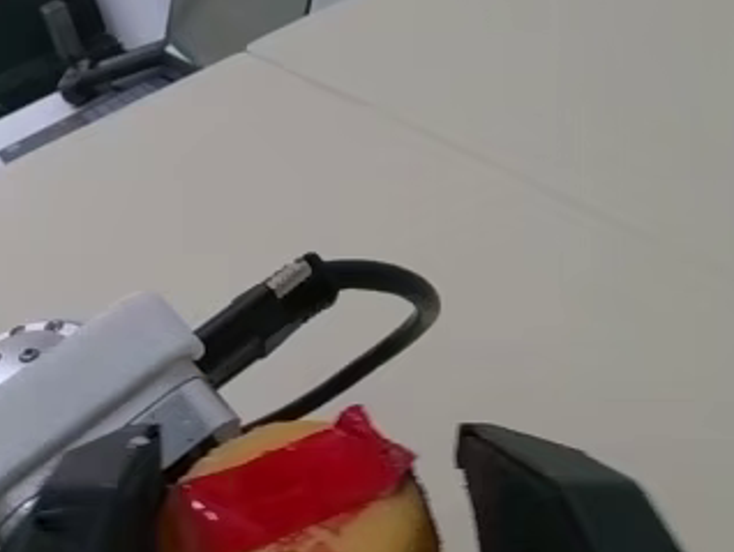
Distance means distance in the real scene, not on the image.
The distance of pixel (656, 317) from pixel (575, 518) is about 333 mm.
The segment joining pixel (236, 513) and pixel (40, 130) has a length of 1081 mm.
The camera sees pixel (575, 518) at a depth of 77 mm.
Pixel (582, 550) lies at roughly 74 mm from the camera.
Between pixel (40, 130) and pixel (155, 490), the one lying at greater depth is pixel (40, 130).
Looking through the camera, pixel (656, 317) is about 395 mm away.
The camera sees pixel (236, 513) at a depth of 87 mm.
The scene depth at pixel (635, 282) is 416 mm.
